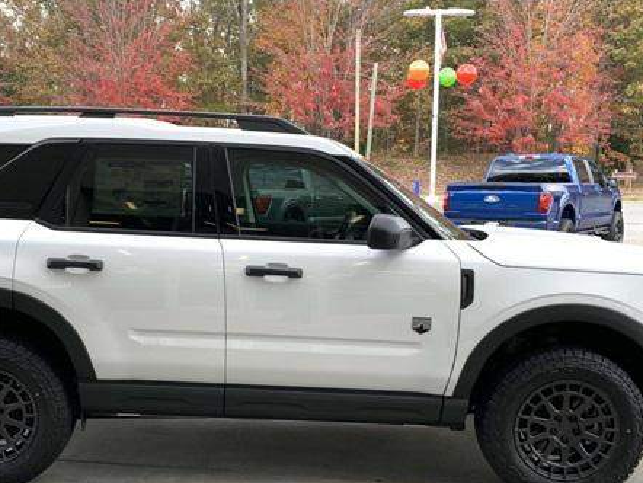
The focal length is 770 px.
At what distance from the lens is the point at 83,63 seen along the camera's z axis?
28971 millimetres

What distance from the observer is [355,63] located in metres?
30.9

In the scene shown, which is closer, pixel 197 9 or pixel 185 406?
pixel 185 406

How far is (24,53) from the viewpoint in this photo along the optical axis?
1373 inches

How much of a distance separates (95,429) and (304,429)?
1.34 metres

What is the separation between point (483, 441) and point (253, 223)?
1555 mm

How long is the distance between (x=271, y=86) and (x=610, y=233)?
63.4 feet

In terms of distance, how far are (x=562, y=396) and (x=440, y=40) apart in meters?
20.2

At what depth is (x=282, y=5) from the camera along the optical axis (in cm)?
3420

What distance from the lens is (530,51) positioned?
33.4 meters

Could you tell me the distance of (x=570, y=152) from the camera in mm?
35681

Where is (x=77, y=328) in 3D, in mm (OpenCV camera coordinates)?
(-1188, 421, 3689)

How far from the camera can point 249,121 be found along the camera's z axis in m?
4.14

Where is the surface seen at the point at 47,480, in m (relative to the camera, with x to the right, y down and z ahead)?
(-1.44, 1.26, 3.93)

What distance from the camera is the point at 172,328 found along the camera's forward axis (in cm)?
370

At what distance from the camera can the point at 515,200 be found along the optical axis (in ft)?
40.2

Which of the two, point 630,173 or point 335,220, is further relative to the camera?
point 630,173

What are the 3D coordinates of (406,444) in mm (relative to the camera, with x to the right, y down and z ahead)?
(518, 1238, 4699)

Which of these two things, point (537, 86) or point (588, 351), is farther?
point (537, 86)

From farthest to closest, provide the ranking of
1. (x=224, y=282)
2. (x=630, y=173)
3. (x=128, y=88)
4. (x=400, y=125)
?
(x=400, y=125)
(x=630, y=173)
(x=128, y=88)
(x=224, y=282)

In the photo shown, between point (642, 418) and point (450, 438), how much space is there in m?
1.39

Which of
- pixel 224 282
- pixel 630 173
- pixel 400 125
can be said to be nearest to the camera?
pixel 224 282

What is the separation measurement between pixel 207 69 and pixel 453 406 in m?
36.2
